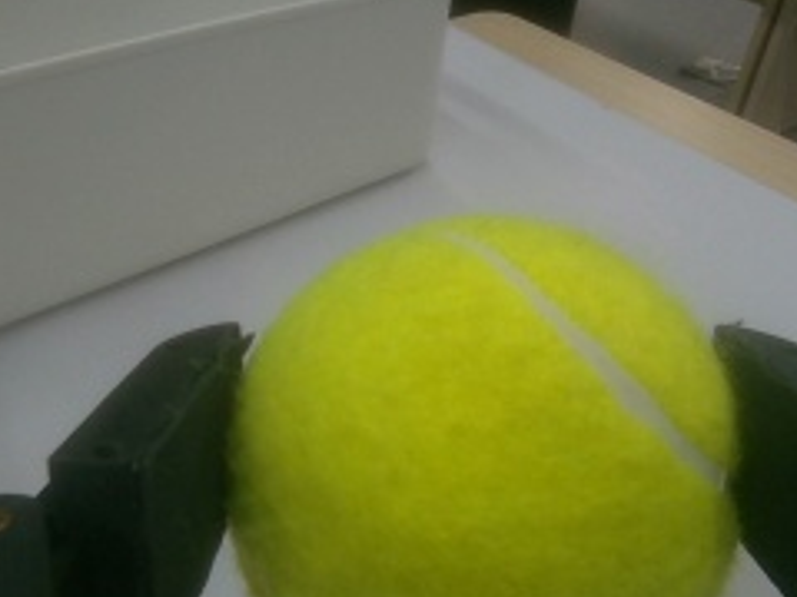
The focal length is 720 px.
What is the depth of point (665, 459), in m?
0.066
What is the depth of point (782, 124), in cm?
176.0
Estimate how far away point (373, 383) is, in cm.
6.7
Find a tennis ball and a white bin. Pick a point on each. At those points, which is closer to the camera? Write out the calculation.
Tennis ball: pixel (483, 452), depth: about 6.3 cm
White bin: pixel (8, 131), depth: about 22.3 cm
Compare the depths: 6.3 < 22.3
Closer: tennis ball
